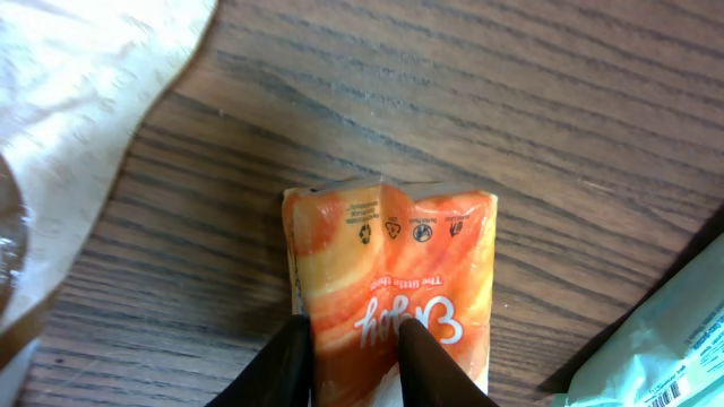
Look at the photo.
gripper-closest of the orange packet located at (390, 242) and the teal packet located at (654, 367)	orange packet
